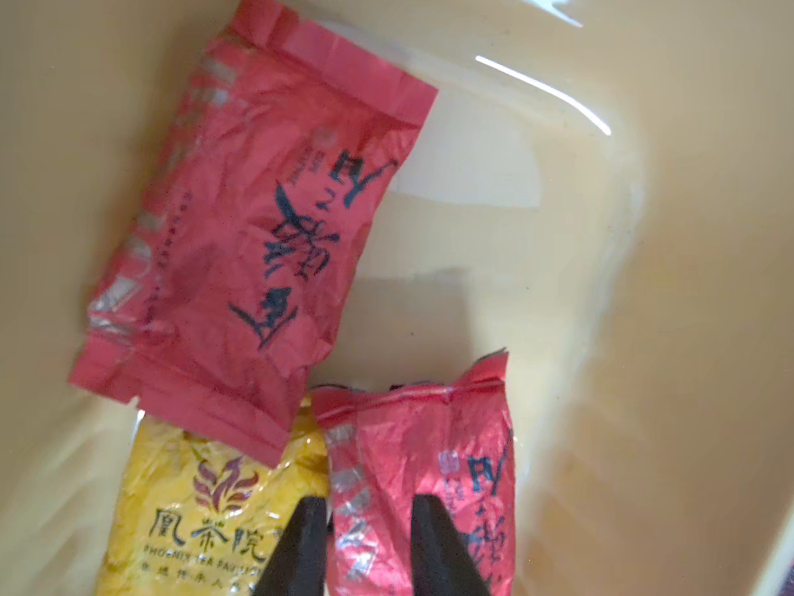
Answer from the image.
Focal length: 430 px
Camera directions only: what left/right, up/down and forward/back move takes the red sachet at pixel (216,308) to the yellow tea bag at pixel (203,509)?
0.7 cm to the left; 4.8 cm down; 1.0 cm forward.
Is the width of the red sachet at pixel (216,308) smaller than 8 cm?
Yep.
